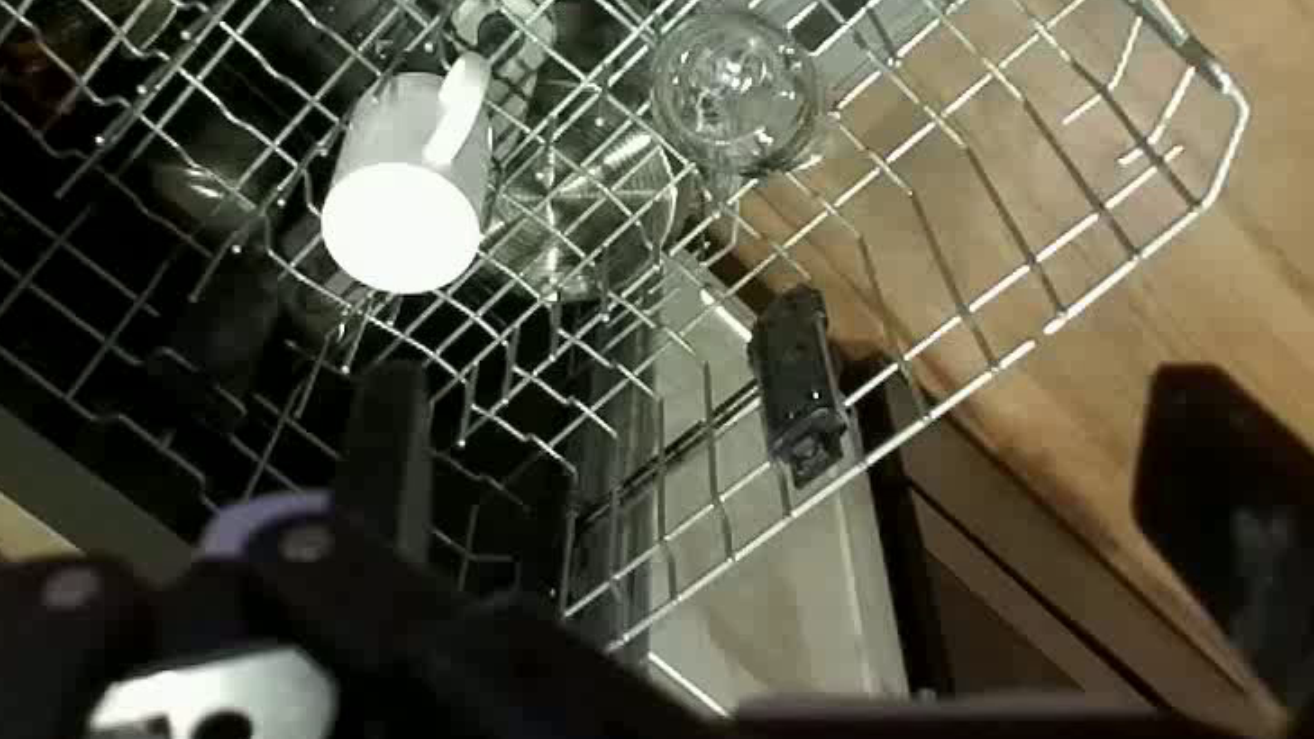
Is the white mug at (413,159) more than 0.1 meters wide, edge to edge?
No

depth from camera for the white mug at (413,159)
0.663 meters

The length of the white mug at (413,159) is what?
0.123 meters

